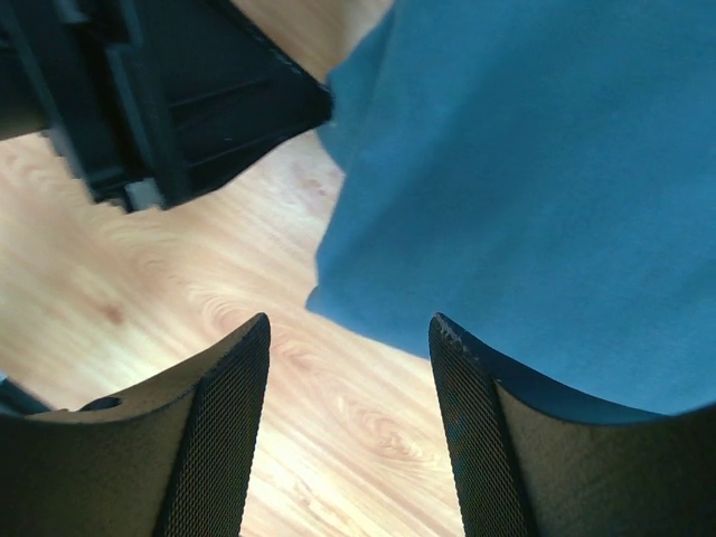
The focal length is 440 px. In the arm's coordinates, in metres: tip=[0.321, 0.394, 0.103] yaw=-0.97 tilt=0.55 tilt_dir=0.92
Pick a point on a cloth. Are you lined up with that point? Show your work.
Cloth: pixel (523, 144)
Spot straight below the gripper: (370, 279)
Offset right in the image ≈ 0.057 m
Offset up in the image ≈ 0.057 m
Image right, in the arm's axes = (cos(yaw), sin(yaw)) = (cos(-0.97), sin(-0.97)) = (0.565, -0.825)
Image up, in the arm's axes = (-sin(yaw), cos(yaw)) = (0.825, 0.565)
Move = offset right × image right + offset up × image up = 0.057 × (0.565, -0.825) + 0.057 × (0.825, 0.565) = (0.079, -0.015) m
Target = tip + move = (0.321, 0.394) + (0.079, -0.015) = (0.400, 0.379) m
Distance to move = √(0.079² + (-0.015)²) = 0.080 m
Lined up (within 0.02 m)? 0.080 ≥ 0.02, so no
